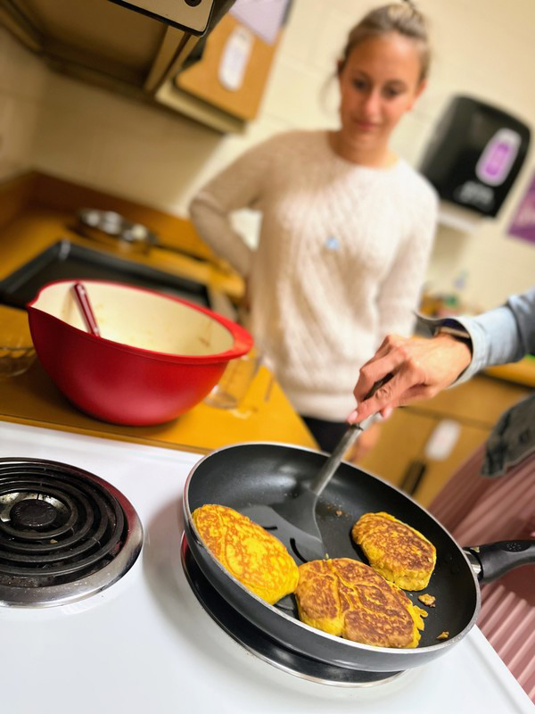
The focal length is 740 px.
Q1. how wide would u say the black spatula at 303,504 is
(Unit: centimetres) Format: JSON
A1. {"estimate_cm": 9.4}

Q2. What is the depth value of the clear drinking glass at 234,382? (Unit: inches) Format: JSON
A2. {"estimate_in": 38.9}

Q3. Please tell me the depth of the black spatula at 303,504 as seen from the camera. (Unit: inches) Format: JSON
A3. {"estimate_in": 30.3}

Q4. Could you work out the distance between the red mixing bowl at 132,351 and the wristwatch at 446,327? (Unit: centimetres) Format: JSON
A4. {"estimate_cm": 38.0}

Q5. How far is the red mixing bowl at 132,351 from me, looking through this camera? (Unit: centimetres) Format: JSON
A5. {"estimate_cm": 72.7}

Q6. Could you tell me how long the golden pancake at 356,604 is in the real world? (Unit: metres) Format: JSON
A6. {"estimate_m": 0.116}

